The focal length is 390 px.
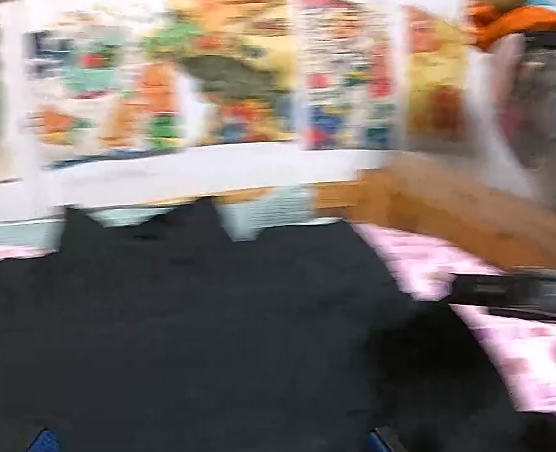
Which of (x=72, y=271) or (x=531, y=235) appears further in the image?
(x=531, y=235)

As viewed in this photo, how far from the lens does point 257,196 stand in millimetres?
778

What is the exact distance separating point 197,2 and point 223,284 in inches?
24.09

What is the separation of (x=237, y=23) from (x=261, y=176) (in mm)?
337

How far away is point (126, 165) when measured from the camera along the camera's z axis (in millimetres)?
710

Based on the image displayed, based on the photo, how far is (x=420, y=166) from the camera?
0.848 metres

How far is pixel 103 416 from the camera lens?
19.8 cm

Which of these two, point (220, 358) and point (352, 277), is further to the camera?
point (352, 277)

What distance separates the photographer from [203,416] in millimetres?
211

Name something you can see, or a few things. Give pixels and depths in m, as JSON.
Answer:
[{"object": "black jacket", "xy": [152, 337], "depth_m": 0.265}, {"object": "postered wall", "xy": [115, 73], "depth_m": 0.651}]

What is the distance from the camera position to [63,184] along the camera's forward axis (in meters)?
0.662

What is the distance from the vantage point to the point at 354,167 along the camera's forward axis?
0.948 meters

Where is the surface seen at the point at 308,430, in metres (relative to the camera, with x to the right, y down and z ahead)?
(0.022, 0.122, 0.214)

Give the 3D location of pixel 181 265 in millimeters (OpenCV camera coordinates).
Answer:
(-101, 40, 398)

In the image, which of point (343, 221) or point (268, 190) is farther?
point (268, 190)

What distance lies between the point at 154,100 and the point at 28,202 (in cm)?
31.0

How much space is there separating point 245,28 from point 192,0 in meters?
0.121

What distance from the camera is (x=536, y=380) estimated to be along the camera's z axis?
0.307m
